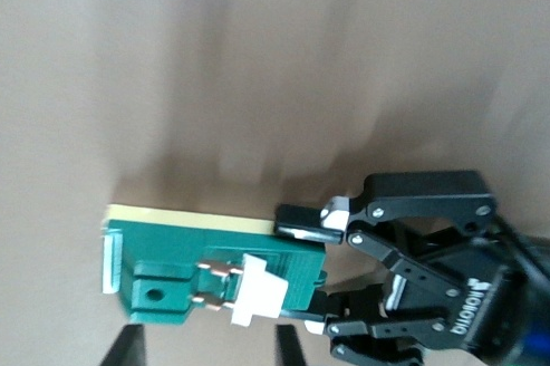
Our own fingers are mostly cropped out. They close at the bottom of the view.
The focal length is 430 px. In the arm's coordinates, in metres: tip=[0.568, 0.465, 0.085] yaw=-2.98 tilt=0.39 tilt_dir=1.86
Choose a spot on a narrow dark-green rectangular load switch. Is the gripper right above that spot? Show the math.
Narrow dark-green rectangular load switch: pixel (171, 262)
Spot straight below the gripper: (207, 256)
Gap right in the picture ≈ -0.018 m
Gap up in the picture ≈ 0.004 m
Picture right, in the arm's axes = (cos(yaw), sin(yaw)) = (cos(-2.98), sin(-2.98)) = (-0.987, -0.161)
Picture up, in the arm's axes = (-sin(yaw), cos(yaw)) = (0.161, -0.987)
Move = gap right × picture right + gap up × picture up = -0.018 × (-0.987, -0.161) + 0.004 × (0.161, -0.987) = (0.018, -0.001) m
New position = tip + move = (0.568, 0.465) + (0.018, -0.001) = (0.586, 0.464) m
Length of the move = √(0.018² + (-0.001)²) = 0.018 m
Lined up (within 0.02 m)? 0.018 < 0.02, so yes
